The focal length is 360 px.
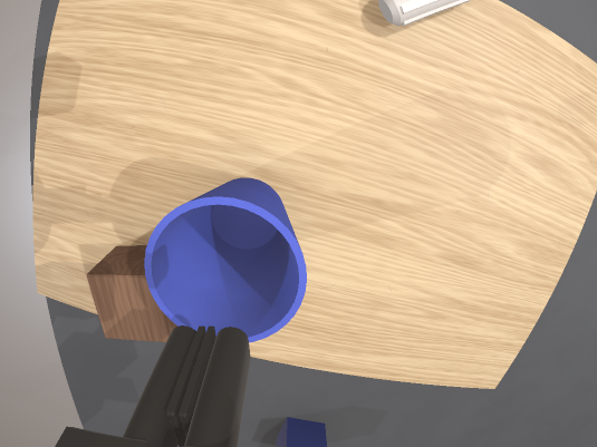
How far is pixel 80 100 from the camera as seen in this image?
0.612 ft

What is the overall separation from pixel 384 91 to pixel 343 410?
24.5cm

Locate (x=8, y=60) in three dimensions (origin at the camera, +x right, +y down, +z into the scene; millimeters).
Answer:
(-1048, -597, 920)

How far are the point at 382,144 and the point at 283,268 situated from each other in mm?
91

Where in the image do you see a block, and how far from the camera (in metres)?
(127, 298), 0.181 metres

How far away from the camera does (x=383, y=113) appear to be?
0.195 meters

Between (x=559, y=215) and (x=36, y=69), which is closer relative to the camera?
(x=36, y=69)

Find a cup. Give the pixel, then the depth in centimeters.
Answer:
(228, 261), 20.0 centimeters

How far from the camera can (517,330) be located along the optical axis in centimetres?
24.9

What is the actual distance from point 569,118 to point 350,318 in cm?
20.9

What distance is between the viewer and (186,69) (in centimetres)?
18.4

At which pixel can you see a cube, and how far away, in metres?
(302, 445), 0.249 metres

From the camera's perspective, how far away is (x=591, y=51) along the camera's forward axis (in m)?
0.178

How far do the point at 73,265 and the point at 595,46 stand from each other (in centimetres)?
40.9

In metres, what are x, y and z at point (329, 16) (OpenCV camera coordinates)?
(0.017, -0.114, 0.176)

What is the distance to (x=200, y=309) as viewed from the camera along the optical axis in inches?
6.24

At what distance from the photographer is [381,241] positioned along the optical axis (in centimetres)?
22.0

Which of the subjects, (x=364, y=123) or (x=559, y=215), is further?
(x=559, y=215)

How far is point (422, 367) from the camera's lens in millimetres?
256
